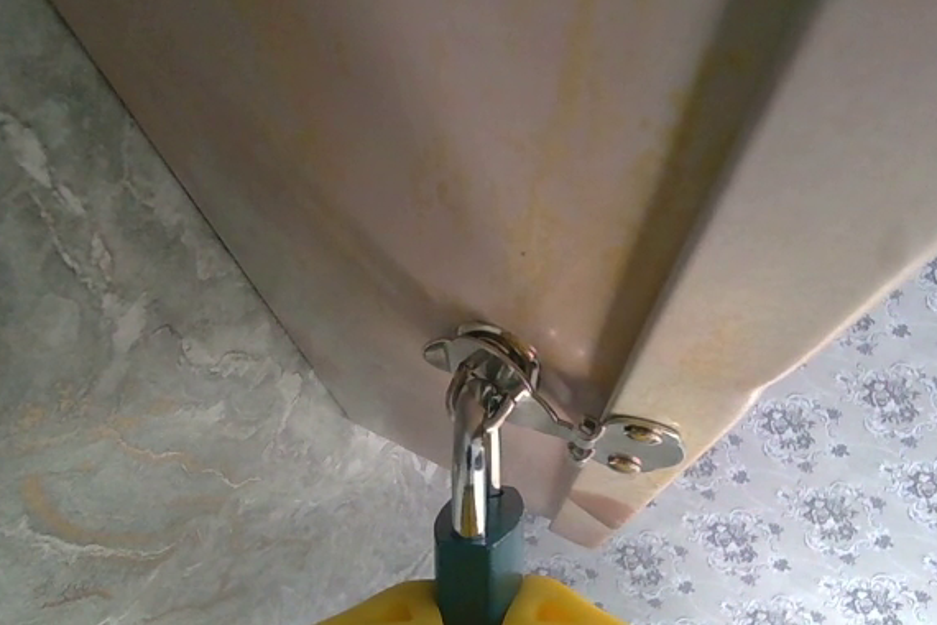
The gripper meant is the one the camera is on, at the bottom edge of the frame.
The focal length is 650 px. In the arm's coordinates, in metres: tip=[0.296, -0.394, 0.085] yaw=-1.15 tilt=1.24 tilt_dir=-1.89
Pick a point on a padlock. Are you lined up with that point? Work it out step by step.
Padlock: pixel (477, 543)
Where the gripper would land if lowered straight down: (102, 438)
Gap right in the picture ≈ 0.007 m
Gap up in the picture ≈ 0.021 m (measured parallel to the ground, though from here the point appears below the landing spot)
Picture right, in the arm's axes = (cos(yaw), sin(yaw)) = (cos(-1.15), sin(-1.15)) = (0.408, -0.913)
Picture up, in the arm's axes = (-sin(yaw), cos(yaw)) = (0.913, 0.408)
Move = gap right × picture right + gap up × picture up = 0.007 × (0.408, -0.913) + 0.021 × (0.913, 0.408) = (0.022, 0.002) m
Goal = tip + move = (0.296, -0.394) + (0.022, 0.002) = (0.318, -0.392) m
Distance to move = √(0.022² + 0.002²) = 0.022 m
Lined up (within 0.02 m)? 0.022 ≥ 0.02, so no
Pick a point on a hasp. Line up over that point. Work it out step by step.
Hasp: pixel (505, 365)
Where the gripper would land if lowered straight down: (102, 438)
Gap right in the picture ≈ 0.028 m
Gap up in the picture ≈ 0.025 m
Picture right, in the arm's axes = (cos(yaw), sin(yaw)) = (cos(-1.15), sin(-1.15)) = (0.408, -0.913)
Picture up, in the arm's axes = (-sin(yaw), cos(yaw)) = (0.913, 0.408)
Move = gap right × picture right + gap up × picture up = 0.028 × (0.408, -0.913) + 0.025 × (0.913, 0.408) = (0.034, -0.015) m
Goal = tip + move = (0.296, -0.394) + (0.034, -0.015) = (0.330, -0.409) m
Distance to move = √(0.034² + (-0.015)²) = 0.037 m
Already lined up (within 0.02 m)? 0.037 ≥ 0.02, so no
